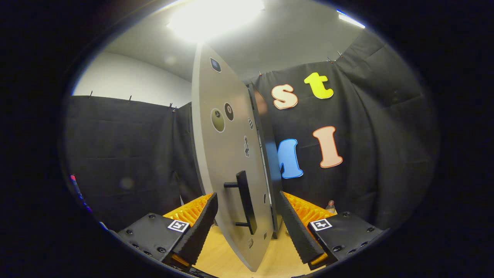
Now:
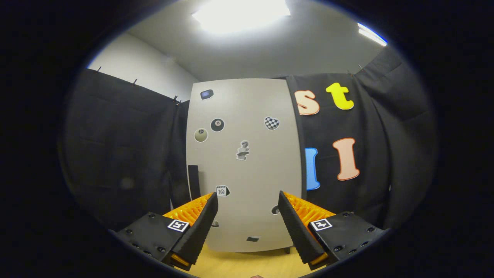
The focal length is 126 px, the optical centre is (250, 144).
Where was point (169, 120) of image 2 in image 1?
[165, 127]
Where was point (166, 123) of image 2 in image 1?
[163, 130]
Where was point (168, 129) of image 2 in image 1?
[166, 135]
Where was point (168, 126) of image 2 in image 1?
[165, 132]
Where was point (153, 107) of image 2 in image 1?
[147, 117]
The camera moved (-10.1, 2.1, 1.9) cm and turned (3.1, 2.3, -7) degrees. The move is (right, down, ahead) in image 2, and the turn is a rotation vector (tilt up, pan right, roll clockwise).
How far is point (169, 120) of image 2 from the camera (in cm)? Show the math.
In image 1: (165, 127)
Lens distortion: too large to triangulate
Depth ≈ 111.3 cm
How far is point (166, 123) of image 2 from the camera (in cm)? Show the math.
In image 1: (163, 130)
Lens distortion: too large to triangulate
Depth ≈ 107.6 cm
